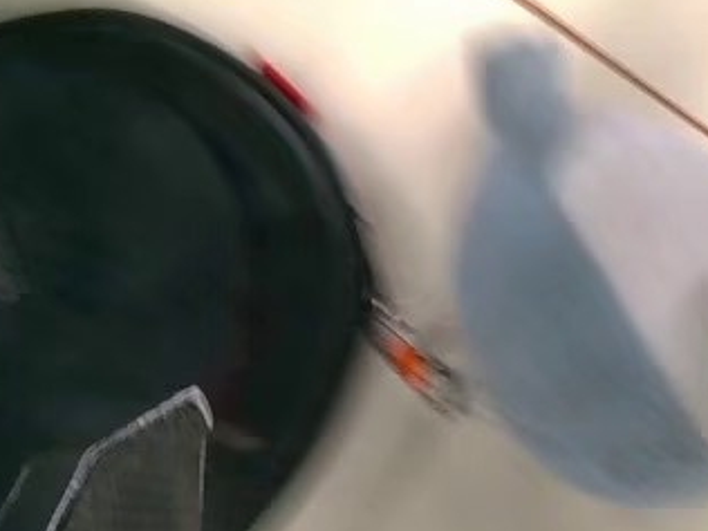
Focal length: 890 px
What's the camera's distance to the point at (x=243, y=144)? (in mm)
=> about 216 mm
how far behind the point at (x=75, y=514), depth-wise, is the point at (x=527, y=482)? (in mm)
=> about 115 mm
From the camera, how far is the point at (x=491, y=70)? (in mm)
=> about 238 mm
